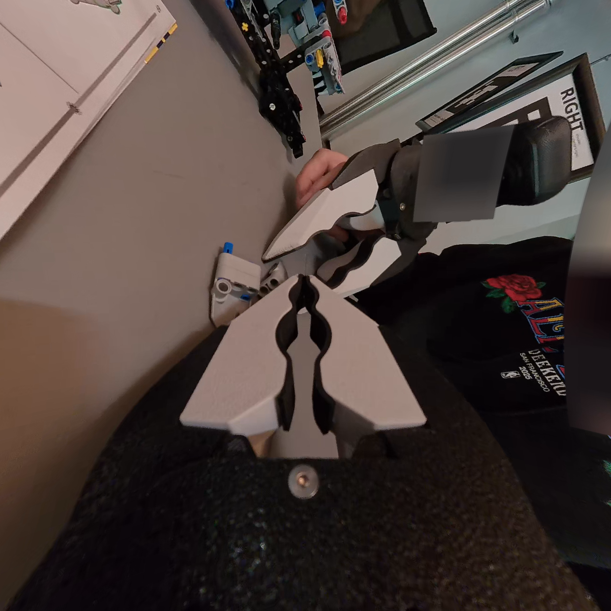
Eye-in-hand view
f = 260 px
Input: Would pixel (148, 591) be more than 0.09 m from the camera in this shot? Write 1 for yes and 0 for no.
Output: 0
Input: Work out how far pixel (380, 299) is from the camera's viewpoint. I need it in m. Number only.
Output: 0.387
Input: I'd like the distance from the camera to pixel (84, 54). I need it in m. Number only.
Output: 0.099
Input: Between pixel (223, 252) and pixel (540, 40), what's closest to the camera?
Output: pixel (223, 252)
